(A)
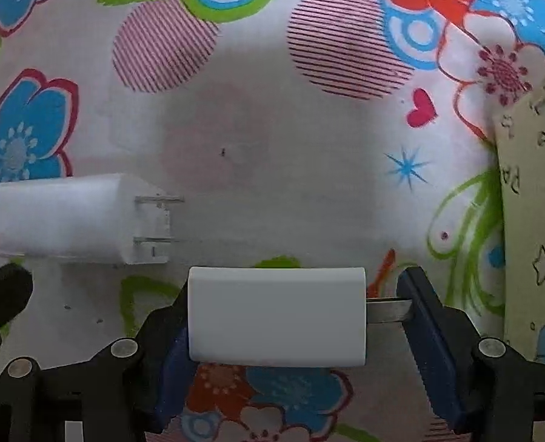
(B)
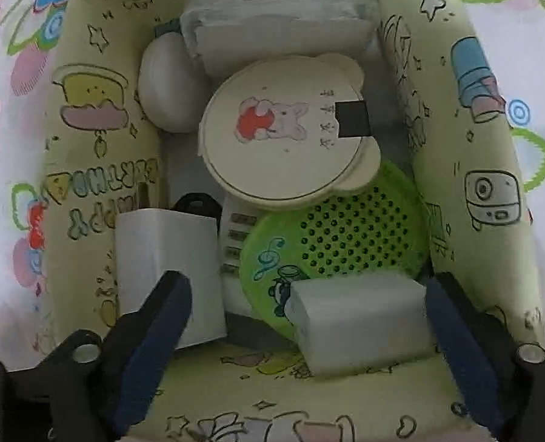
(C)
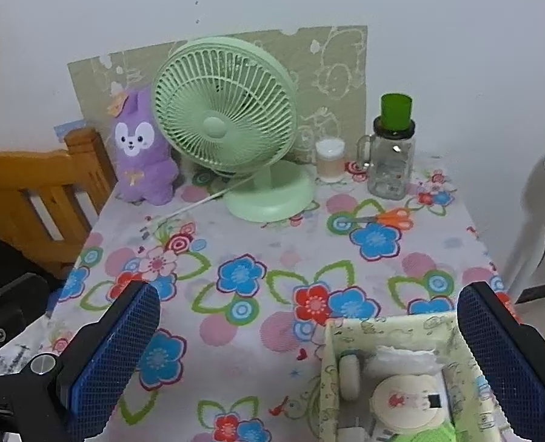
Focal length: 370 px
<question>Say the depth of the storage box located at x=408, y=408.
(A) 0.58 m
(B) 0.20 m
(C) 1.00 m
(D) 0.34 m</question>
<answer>D</answer>
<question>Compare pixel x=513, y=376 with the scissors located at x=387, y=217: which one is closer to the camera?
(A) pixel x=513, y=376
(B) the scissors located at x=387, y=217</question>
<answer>A</answer>
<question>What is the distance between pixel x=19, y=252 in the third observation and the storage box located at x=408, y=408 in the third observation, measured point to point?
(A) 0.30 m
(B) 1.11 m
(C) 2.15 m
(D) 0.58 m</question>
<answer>B</answer>
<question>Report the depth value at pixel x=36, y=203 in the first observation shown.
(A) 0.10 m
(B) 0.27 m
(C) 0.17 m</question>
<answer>A</answer>
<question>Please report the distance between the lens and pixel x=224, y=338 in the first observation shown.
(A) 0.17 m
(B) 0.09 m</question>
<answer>B</answer>
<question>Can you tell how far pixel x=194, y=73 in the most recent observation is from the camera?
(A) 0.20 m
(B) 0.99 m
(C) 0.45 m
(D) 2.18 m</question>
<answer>C</answer>
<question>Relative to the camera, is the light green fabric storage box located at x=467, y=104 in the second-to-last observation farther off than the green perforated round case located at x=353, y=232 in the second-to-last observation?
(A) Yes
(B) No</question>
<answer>B</answer>
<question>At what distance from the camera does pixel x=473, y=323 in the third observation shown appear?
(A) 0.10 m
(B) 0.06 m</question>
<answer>A</answer>
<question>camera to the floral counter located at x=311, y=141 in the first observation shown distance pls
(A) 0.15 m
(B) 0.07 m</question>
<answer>A</answer>
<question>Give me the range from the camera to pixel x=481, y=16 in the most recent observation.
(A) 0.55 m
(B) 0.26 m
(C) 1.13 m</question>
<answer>A</answer>
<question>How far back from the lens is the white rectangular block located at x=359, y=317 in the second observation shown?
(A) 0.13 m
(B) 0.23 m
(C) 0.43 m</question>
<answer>A</answer>
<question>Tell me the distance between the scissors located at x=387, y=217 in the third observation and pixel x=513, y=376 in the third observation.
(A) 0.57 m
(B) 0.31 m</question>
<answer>A</answer>
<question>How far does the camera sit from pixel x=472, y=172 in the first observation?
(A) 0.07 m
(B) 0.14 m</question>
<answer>B</answer>
